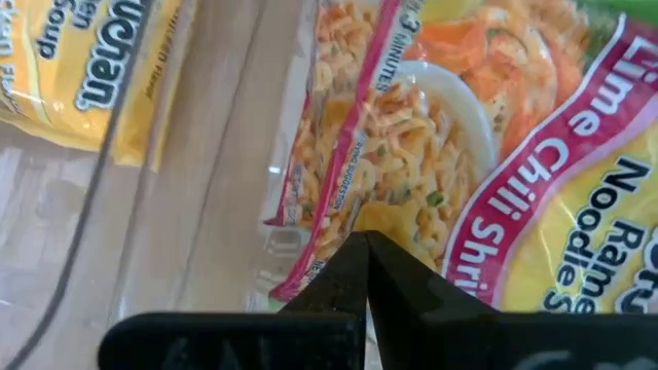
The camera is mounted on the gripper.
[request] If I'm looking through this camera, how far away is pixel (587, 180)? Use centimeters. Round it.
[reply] 9 cm
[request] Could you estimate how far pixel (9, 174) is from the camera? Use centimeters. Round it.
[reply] 18 cm
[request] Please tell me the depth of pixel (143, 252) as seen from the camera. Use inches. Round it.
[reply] 7 in
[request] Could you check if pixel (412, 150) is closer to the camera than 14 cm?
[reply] Yes
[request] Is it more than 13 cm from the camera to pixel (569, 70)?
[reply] No
